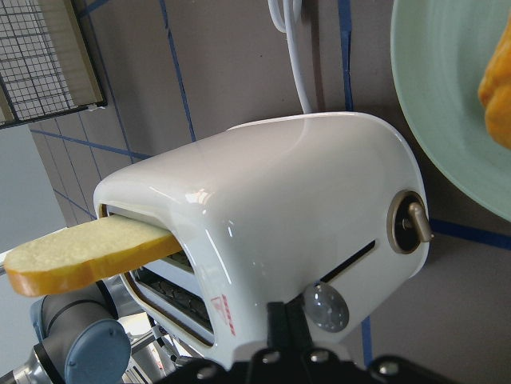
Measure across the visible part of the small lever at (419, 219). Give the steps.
True size ≈ 2.5 cm
Edges: (412, 202), (428, 241)
Size in the image = √((428 - 412)² + (241 - 202)²) = 42 px
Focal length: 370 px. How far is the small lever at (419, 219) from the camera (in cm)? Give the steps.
Distance from the camera = focal length × true size / size in the image = 370 × 2.5 / 42 = 22.0 cm
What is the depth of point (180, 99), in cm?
46.8
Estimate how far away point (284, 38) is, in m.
0.30
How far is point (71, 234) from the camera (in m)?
0.25
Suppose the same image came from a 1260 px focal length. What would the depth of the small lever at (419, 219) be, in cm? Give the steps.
Distance from the camera = focal length × true size / size in the image = 1260 × 2.5 / 42 = 75.0 cm
